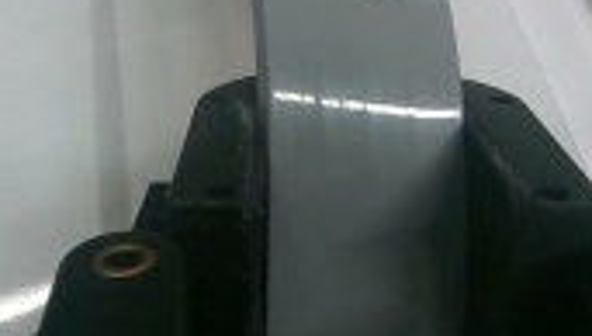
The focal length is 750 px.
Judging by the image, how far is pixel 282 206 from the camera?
0.09m

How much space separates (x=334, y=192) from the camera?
0.297 ft

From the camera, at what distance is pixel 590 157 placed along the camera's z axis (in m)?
0.19

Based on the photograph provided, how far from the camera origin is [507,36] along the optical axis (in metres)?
0.21

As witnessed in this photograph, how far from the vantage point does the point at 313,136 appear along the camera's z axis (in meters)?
0.09

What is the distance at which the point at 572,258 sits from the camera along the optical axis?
79 mm

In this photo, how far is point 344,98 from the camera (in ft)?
0.30

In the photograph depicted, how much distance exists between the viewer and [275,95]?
0.09 m

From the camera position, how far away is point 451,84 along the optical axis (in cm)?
9.5
